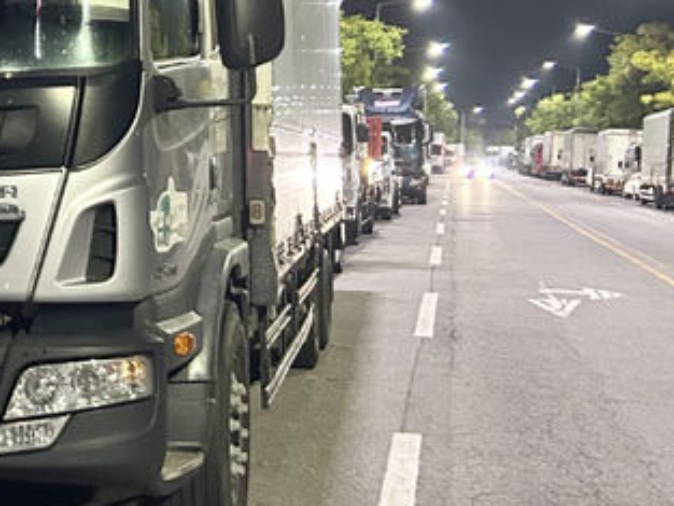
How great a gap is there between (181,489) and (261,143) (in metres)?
1.74

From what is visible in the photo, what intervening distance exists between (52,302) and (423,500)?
8.77 feet

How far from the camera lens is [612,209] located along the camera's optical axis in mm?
43287

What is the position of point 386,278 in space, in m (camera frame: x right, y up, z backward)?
(0.64, -0.34, -17.40)

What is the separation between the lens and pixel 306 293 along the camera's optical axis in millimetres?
8902

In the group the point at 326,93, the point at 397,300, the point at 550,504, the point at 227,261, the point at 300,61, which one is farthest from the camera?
the point at 397,300

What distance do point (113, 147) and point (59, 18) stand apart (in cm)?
53

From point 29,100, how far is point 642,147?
4786cm

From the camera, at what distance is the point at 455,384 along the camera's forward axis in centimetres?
961

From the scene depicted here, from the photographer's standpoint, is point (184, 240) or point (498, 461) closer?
point (184, 240)

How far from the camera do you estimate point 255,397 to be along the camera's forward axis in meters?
8.74

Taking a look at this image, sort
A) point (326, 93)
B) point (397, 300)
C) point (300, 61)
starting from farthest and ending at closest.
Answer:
point (397, 300) → point (326, 93) → point (300, 61)

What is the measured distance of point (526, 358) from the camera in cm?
1087

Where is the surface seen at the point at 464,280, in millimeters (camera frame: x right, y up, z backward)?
(1631, -356, -17274)

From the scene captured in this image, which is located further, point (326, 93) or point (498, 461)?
point (326, 93)

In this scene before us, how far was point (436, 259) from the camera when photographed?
68.1ft

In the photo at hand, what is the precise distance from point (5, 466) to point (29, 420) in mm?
168

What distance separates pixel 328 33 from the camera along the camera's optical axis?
10903 millimetres

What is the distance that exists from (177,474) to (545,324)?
8901 mm

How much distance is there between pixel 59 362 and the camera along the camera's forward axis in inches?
167

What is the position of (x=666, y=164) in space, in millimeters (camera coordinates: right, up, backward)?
(10988, 2998, -45207)

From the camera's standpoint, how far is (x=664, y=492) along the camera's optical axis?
6.69 m

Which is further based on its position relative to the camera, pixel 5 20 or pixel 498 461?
pixel 498 461
